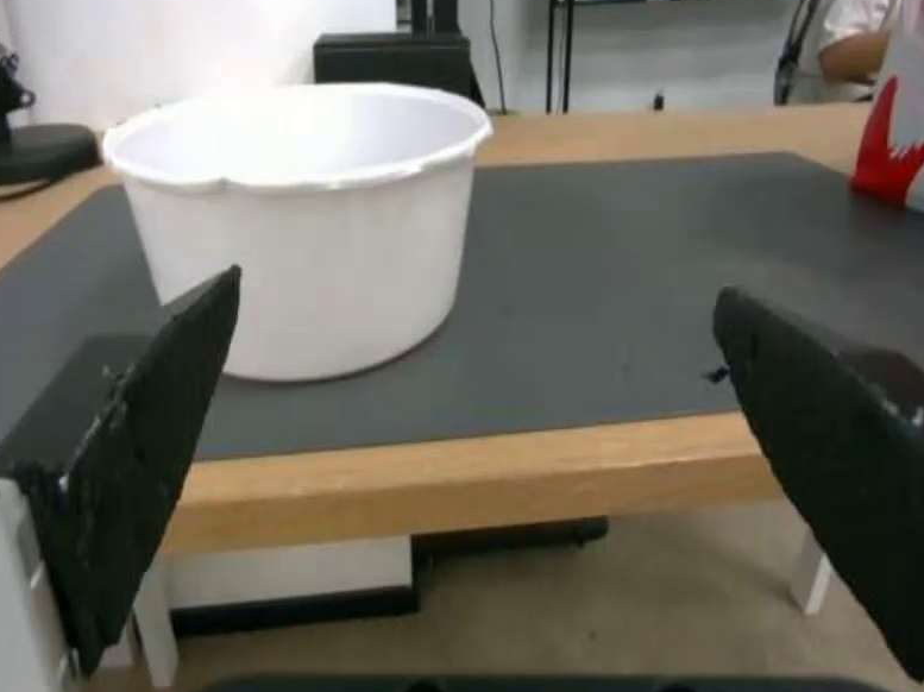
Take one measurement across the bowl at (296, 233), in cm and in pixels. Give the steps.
Physical size ≈ 18.7 cm
Opposite edges: (144, 252), (467, 212)
Size in pixels = √((467 - 144)² + (252 - 212)²) = 325 px
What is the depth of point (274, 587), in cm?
114.4
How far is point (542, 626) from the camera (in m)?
1.147
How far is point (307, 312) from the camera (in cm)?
31.5
